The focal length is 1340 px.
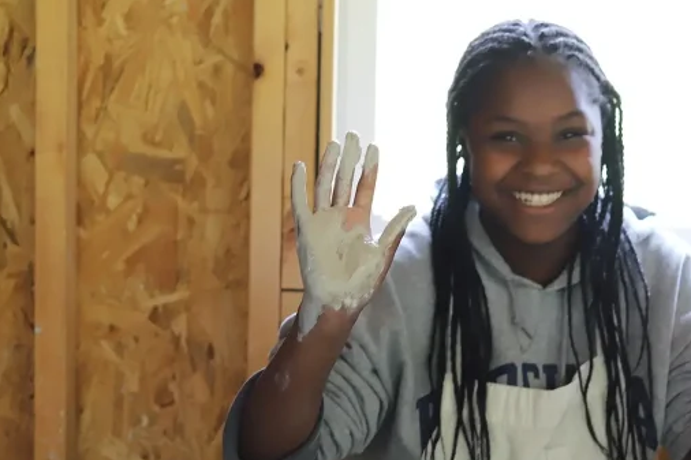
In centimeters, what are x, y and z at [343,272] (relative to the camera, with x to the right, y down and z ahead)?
(0, 5, 160)

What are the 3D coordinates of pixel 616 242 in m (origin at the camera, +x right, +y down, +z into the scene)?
(0.38, 0.02, 1.88)

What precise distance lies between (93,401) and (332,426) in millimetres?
631

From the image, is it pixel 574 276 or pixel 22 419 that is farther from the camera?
pixel 22 419

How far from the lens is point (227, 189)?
2194mm

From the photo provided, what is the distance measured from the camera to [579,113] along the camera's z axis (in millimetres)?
1782

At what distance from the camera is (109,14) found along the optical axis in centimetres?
218

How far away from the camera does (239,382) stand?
2195 millimetres

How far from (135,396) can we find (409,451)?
599 mm

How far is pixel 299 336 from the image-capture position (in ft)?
5.41

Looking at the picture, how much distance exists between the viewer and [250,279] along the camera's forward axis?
2137 millimetres

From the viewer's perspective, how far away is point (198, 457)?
7.31 feet

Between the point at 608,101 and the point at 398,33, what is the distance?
48cm

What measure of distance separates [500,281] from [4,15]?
922 mm

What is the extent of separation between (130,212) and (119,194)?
3 centimetres

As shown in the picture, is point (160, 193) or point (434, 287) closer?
point (434, 287)

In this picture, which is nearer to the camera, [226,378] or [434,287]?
[434,287]

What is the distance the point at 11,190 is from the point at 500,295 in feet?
2.78

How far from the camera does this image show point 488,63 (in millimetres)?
1821

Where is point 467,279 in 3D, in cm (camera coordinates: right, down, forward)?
(17, 7, 185)

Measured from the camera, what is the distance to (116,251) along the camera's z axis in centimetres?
222
